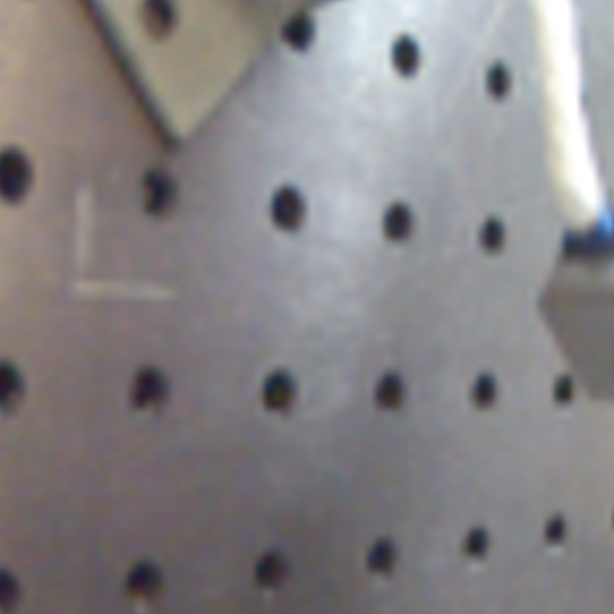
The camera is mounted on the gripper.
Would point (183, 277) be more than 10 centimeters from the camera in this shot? yes
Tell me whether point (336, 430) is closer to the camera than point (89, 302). no
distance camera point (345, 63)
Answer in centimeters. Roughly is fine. I'd say 16 centimeters.
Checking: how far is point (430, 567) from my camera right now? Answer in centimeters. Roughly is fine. About 18 centimeters from the camera.
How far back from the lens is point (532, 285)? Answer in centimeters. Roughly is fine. Approximately 19 centimeters.
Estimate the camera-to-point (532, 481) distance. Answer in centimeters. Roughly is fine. About 19 centimeters.
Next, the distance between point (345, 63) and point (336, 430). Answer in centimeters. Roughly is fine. Best guess: 5 centimeters.
